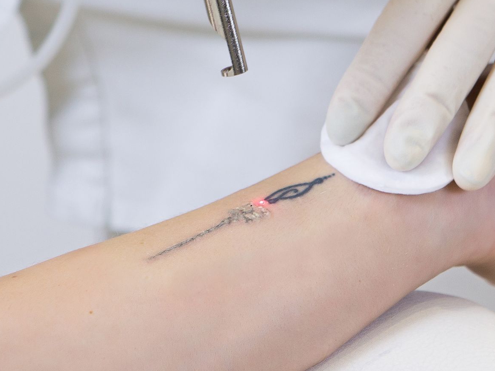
Checking: how far is the white gauze pad near (375, 163) from my camera right now? (in centimetres) Roughly is fine.
~40 centimetres

I want to know how far the spot at (342, 241) is from the camera. (in centimetres) Roughly is fine.
~38 centimetres

Check whether the distance from the camera to the spot at (363, 307) is below 20 centimetres. (Y/N)
N

Give an estimate of the distance between the white gauze pad near (375, 163) and the spot at (194, 311). (in centimetres) Roughly is fine.
~10 centimetres

From the camera, how far is the spot at (194, 311)? (in centimetres) Roughly is fine.
~35 centimetres

Checking: how far is the spot at (411, 265) from my camera right now? (in centimetres) Roughly is fine.
~39 centimetres

